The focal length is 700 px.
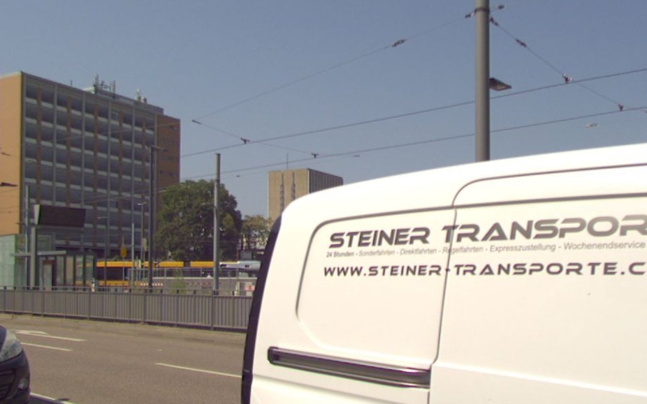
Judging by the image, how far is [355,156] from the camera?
245 centimetres

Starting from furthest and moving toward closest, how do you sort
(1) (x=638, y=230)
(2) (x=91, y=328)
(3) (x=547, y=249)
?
1. (2) (x=91, y=328)
2. (3) (x=547, y=249)
3. (1) (x=638, y=230)

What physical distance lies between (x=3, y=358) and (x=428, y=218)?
18.4 ft

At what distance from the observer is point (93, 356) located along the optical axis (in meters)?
12.7

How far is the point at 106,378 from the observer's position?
9.72 metres

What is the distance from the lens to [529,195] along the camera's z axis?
1.95 meters

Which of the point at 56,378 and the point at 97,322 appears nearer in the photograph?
the point at 56,378

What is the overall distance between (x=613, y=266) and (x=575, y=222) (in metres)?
0.15

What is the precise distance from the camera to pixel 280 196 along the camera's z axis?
8.71ft

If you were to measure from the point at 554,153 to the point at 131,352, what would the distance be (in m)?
12.9

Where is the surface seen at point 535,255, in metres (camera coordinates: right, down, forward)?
(0.55, 0.14, 1.81)

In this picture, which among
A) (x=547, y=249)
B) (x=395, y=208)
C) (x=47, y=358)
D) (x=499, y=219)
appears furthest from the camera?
(x=47, y=358)

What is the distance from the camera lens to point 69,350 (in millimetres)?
13832

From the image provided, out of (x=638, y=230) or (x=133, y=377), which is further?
(x=133, y=377)

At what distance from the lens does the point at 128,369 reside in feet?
35.8

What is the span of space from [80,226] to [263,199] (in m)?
22.8

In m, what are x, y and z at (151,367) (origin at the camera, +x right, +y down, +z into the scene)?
(-2.82, 2.64, 11.27)

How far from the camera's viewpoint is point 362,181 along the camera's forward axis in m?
2.46

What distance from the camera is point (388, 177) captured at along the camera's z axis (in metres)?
2.38

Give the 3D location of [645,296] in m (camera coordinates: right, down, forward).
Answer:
(0.74, 0.21, 1.59)

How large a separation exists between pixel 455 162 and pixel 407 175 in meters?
0.18

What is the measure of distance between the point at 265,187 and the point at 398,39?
2.44 ft

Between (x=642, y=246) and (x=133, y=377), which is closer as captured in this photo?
(x=642, y=246)
